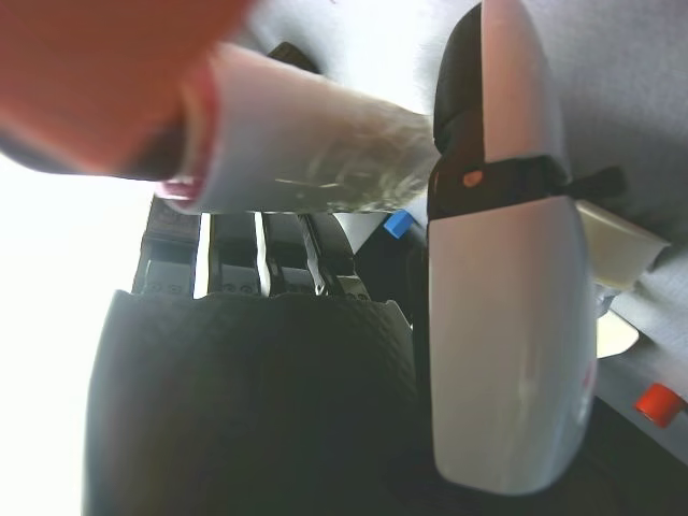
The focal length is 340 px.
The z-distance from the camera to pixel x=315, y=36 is 23 cm.
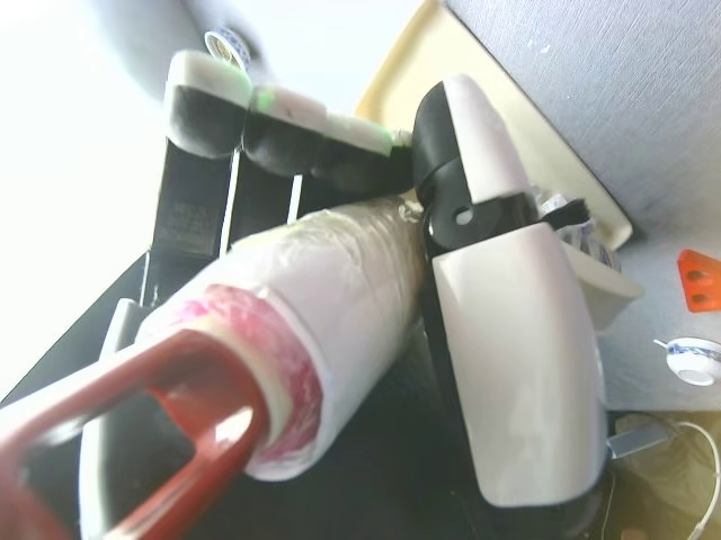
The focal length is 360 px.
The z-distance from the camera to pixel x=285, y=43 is 26 cm.
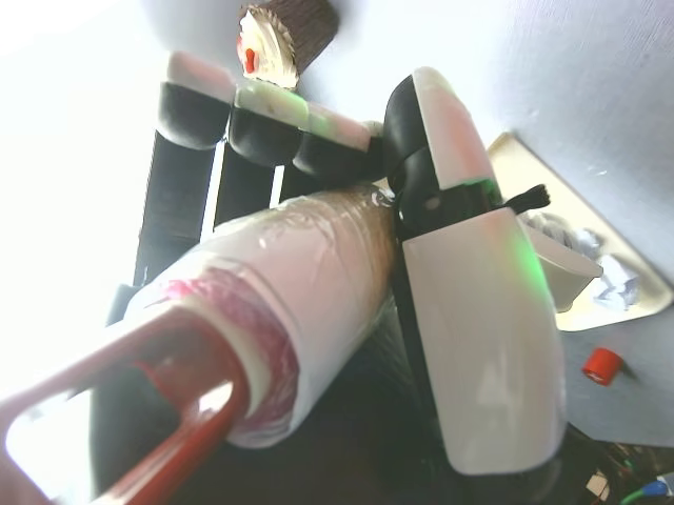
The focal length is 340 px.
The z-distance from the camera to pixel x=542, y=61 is 17 cm.
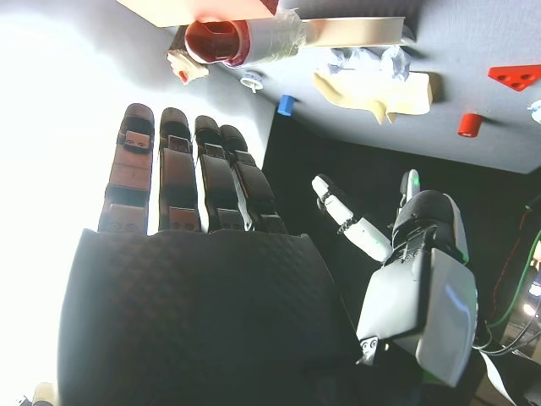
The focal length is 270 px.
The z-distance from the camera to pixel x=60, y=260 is 37 cm.
